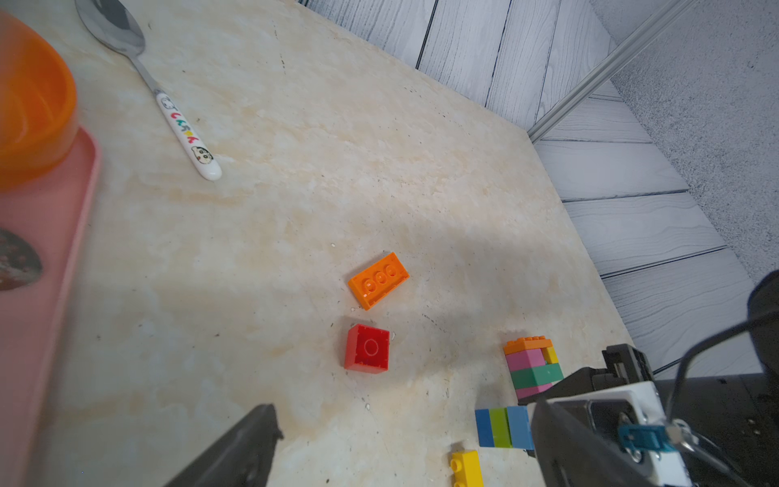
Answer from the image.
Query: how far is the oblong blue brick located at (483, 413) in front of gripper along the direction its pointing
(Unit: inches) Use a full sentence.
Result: The forward distance from the fingertips along the approach axis to the oblong blue brick located at (483, 413) is 4.6 inches.
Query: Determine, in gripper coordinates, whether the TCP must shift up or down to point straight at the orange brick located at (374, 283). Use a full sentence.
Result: In the gripper's frame, the vertical direction toward the orange brick located at (374, 283) is down.
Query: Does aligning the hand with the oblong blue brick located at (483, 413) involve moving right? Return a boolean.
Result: True
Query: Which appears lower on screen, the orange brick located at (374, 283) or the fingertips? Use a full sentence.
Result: The fingertips are lower in the camera image.
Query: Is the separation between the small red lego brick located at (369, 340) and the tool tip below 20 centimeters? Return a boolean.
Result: True
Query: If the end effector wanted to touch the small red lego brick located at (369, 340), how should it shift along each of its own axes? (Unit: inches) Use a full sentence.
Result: Measured from the fingertips in gripper coordinates, the small red lego brick located at (369, 340) lies 1.0 inches left, 2.9 inches down and 4.4 inches forward.
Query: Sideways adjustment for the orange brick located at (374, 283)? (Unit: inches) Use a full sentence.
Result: The lateral shift required before the jaws line up with the orange brick located at (374, 283) is 0.9 inches left.
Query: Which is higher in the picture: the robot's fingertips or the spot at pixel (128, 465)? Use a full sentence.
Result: In the picture, the robot's fingertips appear higher than the spot at pixel (128, 465).
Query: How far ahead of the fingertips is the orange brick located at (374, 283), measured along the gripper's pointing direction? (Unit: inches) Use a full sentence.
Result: Counting only the direction the gripper points, the orange brick located at (374, 283) is ahead of the jaw tips by 6.4 inches.
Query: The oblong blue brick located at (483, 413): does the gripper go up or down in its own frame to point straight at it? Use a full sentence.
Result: To aim directly at the oblong blue brick located at (483, 413), the end effector must shift, in its own frame, down.
